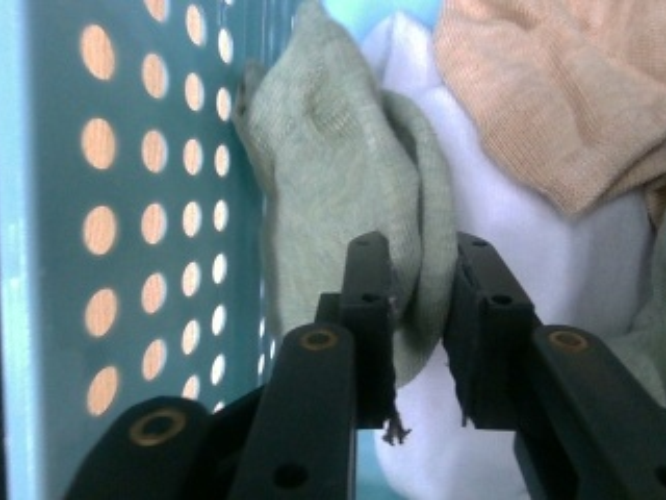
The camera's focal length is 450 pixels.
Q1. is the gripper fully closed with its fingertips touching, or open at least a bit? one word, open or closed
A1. open

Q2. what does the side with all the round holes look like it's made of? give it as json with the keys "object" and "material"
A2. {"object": "basket side", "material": "plastic"}

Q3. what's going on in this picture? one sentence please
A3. a black two-fingered gripper is reaching into a basket of socks or similar knitted items, with a grey-green one between its fingers.

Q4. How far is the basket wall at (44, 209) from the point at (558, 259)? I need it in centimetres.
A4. 11.2

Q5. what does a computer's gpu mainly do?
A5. renders graphics and does parallel calculations

